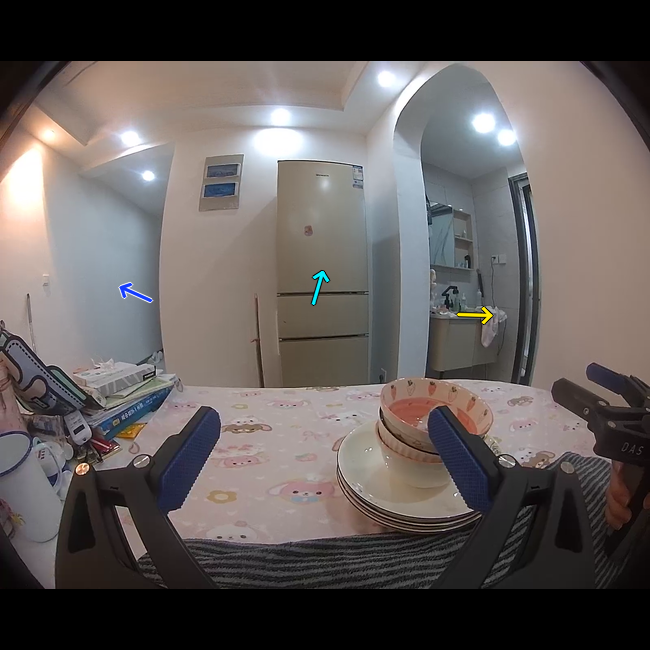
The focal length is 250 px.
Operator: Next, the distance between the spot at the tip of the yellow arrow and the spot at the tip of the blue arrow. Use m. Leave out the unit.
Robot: 4.07
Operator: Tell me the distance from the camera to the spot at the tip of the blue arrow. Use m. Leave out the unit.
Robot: 2.42
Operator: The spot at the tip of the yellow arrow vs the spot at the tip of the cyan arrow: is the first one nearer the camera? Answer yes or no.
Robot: No
